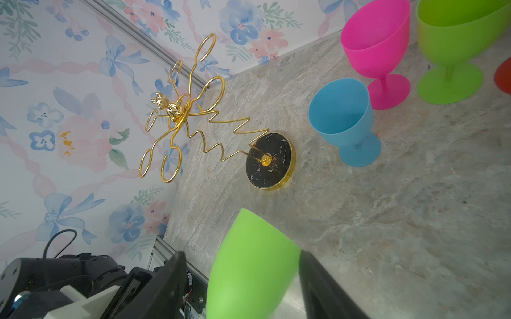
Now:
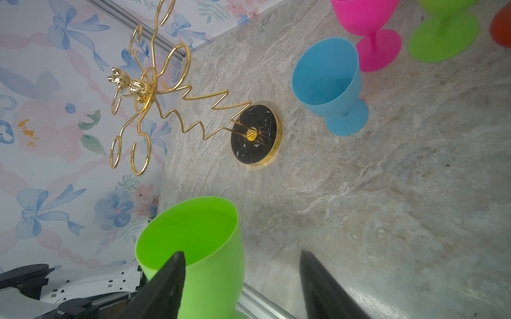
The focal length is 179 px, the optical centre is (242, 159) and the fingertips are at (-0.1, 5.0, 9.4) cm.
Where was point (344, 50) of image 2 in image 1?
[356, 89]
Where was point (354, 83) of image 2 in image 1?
[365, 117]
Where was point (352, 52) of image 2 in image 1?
[364, 92]
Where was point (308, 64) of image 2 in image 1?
[324, 99]
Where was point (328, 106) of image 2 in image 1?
[342, 135]
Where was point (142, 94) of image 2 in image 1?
[176, 115]
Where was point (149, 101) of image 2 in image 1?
[182, 121]
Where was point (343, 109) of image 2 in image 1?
[356, 139]
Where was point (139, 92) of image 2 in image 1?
[174, 112]
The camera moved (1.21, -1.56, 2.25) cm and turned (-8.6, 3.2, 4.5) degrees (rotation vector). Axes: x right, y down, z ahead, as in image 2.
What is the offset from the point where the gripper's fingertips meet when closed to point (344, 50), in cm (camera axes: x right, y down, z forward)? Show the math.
Match in image 1: (356, 89)
Lens distortion: small
With the camera's turn undone = (356, 89) rotated by (8.6, -3.2, -4.5) degrees = (343, 50)
Disparity in x = 343 − 344 = -1 px, too small to triangulate
Depth ≈ 23.0 cm
Right of the camera ≈ 13.2 cm
Down from the camera ≈ -13.2 cm
From the fingertips = (right, down, depth) − fingertips = (13.2, -13.2, 23.0) − (-0.1, 5.0, 9.4) = (13.3, -18.2, 13.6) cm
Between the fingers? no
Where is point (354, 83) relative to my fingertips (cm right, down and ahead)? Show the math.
Match in image 1: (365, 117)
Lens distortion: small
With the camera's turn undone = (365, 117) rotated by (8.6, -3.2, -4.5) degrees = (352, 80)
Disparity in y = 80 − 83 = -3 px, too small to triangulate
Depth ≈ 21.1 cm
Right of the camera ≈ 13.3 cm
Down from the camera ≈ -8.4 cm
From the fingertips = (right, down, depth) − fingertips = (13.3, -8.4, 21.1) − (-0.1, 5.0, 9.4) = (13.4, -13.4, 11.7) cm
Between the fingers? no
